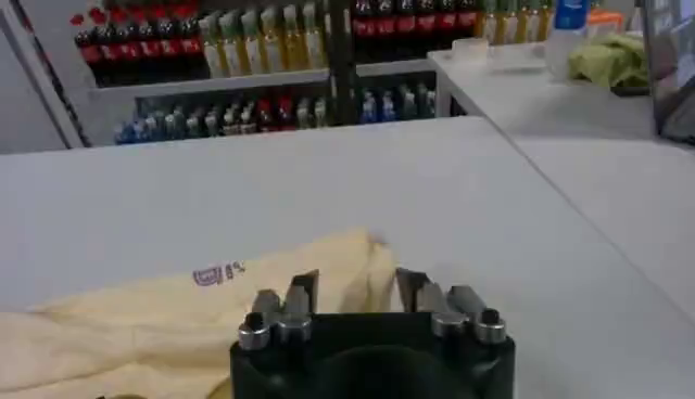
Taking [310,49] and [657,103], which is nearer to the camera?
[657,103]

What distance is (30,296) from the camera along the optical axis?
330 mm

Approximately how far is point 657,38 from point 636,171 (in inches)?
8.35

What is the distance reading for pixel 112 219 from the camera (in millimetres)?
431

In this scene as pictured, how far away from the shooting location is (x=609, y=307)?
27.7 cm

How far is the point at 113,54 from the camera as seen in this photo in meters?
1.25

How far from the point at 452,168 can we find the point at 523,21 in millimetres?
1068

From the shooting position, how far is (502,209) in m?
0.40

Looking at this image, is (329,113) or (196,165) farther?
(329,113)

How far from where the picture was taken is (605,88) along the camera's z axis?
0.72 m

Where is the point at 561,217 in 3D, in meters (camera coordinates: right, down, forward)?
(0.221, 0.011, 0.377)

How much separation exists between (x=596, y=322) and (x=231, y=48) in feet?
4.37

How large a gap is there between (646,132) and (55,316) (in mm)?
755

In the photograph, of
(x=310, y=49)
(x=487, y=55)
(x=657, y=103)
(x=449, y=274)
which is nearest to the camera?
(x=449, y=274)

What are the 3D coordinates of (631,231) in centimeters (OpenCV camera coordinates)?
(27.5, 2.4, 35.0)

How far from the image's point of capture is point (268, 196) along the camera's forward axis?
17.70 inches

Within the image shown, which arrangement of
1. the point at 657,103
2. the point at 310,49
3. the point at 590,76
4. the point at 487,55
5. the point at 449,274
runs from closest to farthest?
1. the point at 449,274
2. the point at 657,103
3. the point at 590,76
4. the point at 487,55
5. the point at 310,49

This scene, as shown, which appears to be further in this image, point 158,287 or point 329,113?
point 329,113

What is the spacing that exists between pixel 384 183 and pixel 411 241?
11.6 cm

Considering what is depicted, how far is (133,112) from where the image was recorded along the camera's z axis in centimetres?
150.1

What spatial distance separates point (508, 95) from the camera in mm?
717

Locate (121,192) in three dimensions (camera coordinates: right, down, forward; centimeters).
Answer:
(-31.5, -1.9, 48.7)

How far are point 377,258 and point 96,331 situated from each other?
238 millimetres
